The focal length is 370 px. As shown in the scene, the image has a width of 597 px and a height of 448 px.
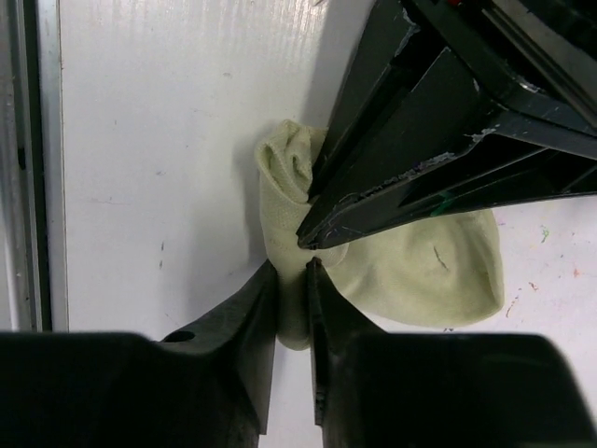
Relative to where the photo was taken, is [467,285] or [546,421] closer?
[546,421]

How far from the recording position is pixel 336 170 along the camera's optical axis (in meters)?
0.12

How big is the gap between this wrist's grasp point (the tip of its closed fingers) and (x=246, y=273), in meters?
0.02

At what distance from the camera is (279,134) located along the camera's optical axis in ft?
0.39

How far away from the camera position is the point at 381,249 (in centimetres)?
15.3

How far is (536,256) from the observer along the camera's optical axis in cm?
19.0

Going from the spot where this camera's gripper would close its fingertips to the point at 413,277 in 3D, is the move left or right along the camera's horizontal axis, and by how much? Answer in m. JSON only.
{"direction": "right", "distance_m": 0.052}

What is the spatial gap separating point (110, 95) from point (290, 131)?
59 millimetres

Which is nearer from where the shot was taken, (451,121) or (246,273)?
(451,121)

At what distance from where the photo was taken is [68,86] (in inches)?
4.48

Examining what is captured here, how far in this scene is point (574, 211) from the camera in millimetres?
184

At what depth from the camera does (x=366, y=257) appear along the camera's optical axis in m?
0.15

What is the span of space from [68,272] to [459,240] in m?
0.16

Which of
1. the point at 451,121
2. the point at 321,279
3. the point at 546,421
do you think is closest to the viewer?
the point at 546,421

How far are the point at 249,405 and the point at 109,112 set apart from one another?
0.330ft

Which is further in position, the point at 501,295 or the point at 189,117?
the point at 501,295

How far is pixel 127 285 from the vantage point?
144 mm

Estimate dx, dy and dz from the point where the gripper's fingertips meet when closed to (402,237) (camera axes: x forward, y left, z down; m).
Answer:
(0.004, -0.046, -0.012)

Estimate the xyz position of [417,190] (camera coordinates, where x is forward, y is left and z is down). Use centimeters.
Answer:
(11.4, -3.5, -1.0)

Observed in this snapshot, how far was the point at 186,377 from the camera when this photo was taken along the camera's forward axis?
4.7 cm

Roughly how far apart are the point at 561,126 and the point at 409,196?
0.156 feet

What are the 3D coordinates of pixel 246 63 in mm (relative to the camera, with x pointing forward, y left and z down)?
(123, 20, -53)

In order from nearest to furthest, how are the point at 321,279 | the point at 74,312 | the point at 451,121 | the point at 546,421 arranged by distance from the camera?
1. the point at 546,421
2. the point at 451,121
3. the point at 321,279
4. the point at 74,312

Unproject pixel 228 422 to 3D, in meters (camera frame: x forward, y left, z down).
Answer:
(0.065, 0.014, 0.036)

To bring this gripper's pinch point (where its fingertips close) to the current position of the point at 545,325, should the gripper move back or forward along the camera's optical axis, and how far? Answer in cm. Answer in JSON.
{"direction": "forward", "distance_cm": 6.4}

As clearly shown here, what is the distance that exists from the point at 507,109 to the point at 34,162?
13.8 cm

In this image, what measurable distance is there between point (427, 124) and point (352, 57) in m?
0.06
